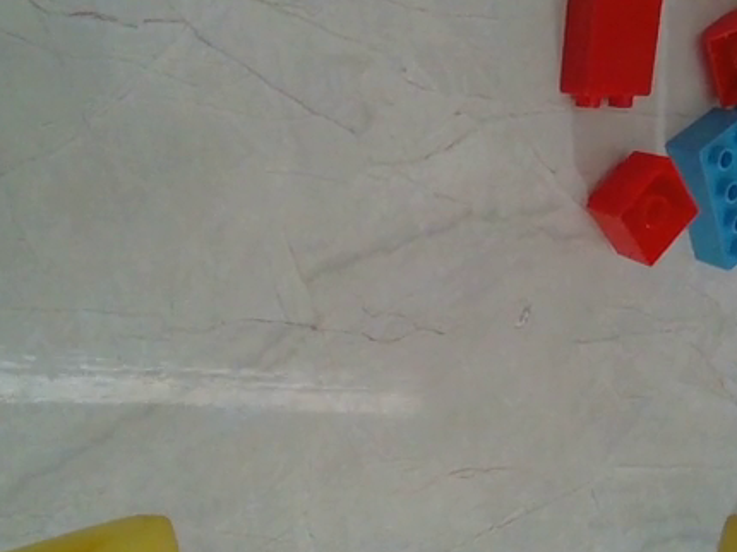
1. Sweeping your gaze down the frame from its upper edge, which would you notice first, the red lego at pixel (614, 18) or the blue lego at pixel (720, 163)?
The red lego.
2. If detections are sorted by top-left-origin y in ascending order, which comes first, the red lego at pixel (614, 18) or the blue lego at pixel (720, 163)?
The red lego.
